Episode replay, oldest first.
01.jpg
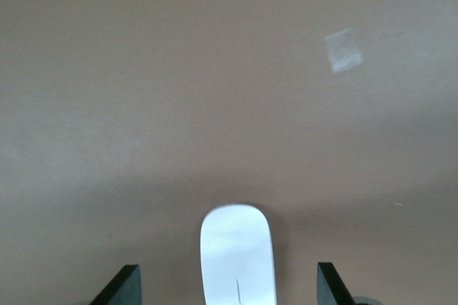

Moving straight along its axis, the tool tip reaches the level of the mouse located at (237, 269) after 8.6 centimetres.
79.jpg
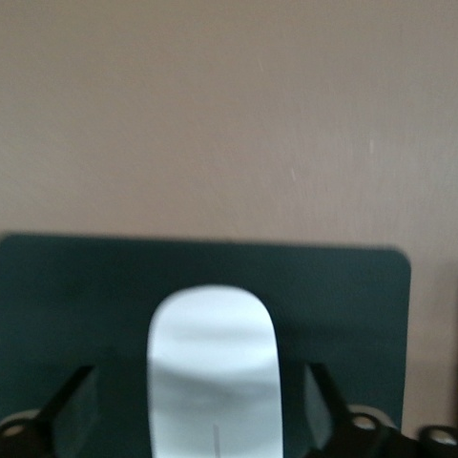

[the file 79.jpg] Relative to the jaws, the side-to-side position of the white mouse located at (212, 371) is 0.3 centimetres to the right.
